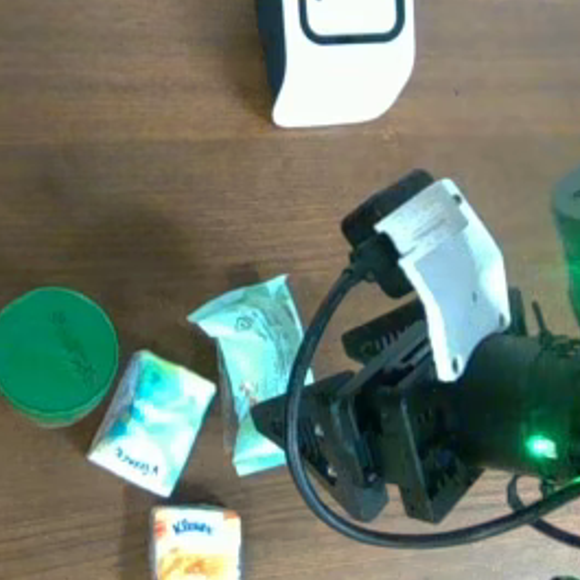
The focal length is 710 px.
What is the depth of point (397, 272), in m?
0.28
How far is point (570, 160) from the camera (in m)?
0.55
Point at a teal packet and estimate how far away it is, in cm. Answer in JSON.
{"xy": [248, 318], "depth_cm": 42.1}
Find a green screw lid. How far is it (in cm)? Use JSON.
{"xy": [53, 349], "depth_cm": 36.2}
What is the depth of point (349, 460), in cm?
29.9
